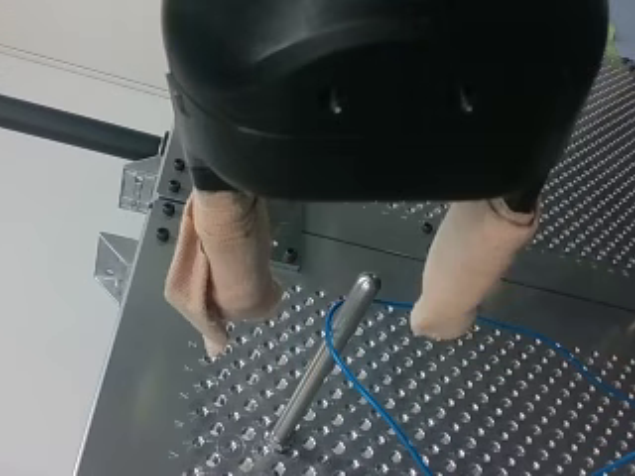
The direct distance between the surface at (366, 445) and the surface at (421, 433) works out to 4.7 centimetres.
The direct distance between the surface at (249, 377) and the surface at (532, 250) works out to 35.4 centimetres.
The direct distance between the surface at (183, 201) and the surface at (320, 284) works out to 13.5 centimetres.
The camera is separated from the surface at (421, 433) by 42.0 centimetres.
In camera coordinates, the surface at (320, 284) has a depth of 48.9 centimetres.
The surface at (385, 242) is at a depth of 55.5 centimetres.
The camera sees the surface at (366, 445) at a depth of 39.7 centimetres.
